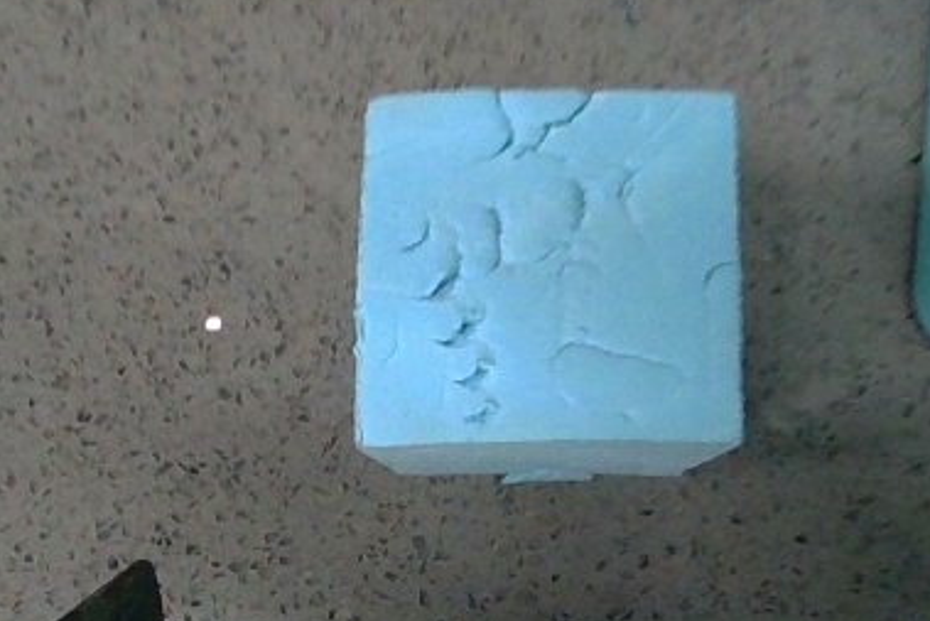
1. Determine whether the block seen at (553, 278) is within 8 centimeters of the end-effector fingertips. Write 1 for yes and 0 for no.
1
